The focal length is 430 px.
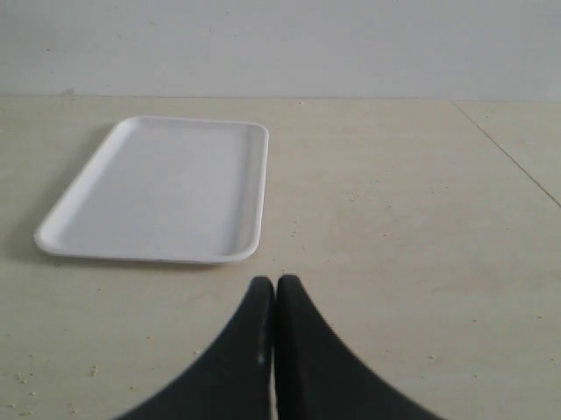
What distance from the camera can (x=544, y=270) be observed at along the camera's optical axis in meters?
0.38

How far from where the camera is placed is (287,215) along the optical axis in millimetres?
433

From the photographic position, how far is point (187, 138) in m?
0.55

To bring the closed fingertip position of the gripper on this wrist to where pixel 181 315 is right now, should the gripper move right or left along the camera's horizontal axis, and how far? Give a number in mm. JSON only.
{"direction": "left", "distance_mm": 73}

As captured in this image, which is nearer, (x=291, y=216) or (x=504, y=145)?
(x=291, y=216)

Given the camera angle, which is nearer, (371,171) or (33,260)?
(33,260)

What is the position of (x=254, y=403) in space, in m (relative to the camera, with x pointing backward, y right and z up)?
(-0.063, -0.003, -0.031)

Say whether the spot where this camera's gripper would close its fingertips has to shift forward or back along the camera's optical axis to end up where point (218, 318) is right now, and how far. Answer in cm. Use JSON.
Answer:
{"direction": "forward", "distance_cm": 20.6}

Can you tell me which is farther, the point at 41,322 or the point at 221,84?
the point at 221,84

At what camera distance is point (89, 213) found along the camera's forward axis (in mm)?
422

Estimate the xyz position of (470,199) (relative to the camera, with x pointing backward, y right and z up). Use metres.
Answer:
(-0.467, 0.206, -0.009)

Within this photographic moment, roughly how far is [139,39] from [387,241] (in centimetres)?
43.4

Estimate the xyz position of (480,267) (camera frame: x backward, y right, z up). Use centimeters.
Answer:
(-38.2, 17.8, -6.7)

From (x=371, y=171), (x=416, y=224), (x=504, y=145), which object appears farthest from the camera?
(x=504, y=145)

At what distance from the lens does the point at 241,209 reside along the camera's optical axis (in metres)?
0.44

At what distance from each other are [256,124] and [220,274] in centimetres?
26.4

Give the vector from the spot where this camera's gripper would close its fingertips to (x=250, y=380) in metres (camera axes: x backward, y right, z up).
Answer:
(0.050, -0.004, 0.002)

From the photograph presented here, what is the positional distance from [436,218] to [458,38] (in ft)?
1.06

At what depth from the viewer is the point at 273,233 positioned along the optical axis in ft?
1.34

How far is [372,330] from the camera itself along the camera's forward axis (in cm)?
32.3

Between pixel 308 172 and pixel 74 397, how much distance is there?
0.32 m

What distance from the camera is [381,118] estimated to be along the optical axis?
62.6 centimetres

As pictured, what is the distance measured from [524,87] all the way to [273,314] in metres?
0.72

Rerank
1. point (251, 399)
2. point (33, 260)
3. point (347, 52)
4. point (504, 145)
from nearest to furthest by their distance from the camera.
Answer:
1. point (251, 399)
2. point (33, 260)
3. point (504, 145)
4. point (347, 52)

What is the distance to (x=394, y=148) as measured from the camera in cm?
55.5

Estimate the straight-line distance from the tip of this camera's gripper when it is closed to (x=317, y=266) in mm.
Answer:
260

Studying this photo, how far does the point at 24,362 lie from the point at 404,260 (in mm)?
302
